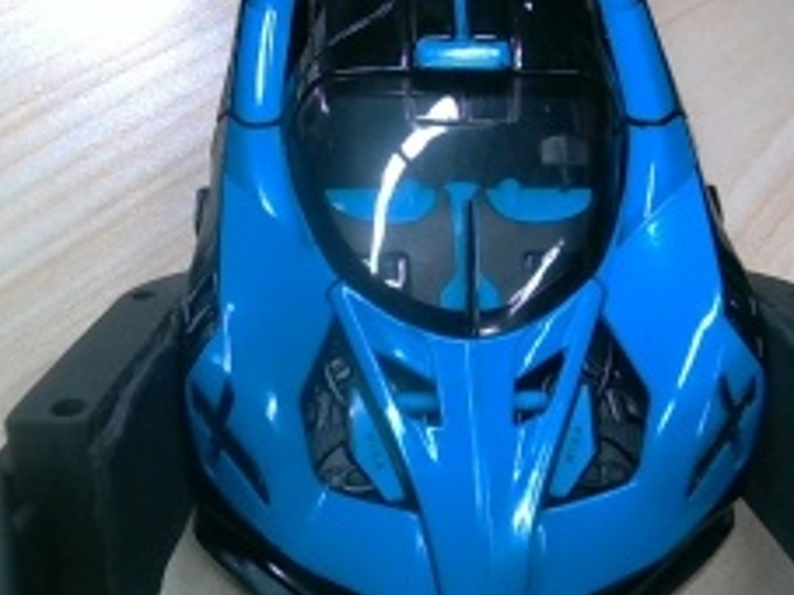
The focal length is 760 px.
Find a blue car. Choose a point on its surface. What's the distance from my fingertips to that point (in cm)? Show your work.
Where the fingertips would meet: at (453, 324), depth ≈ 11.4 cm
Blue car: at (473, 334), depth ≈ 7.8 cm
Forward = object depth - fingertip depth = 7.8 - 11.4 = -3.6 cm
Right of the fingertips ≈ -0.1 cm
Down from the fingertips ≈ -0.1 cm
Total distance = √(forward² + right² + down²) = √((-3.6)² + (-0.1)² + (-0.1)²) = 3.6 cm
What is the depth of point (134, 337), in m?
0.076
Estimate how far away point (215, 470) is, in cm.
7.5
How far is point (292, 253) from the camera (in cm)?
8.2
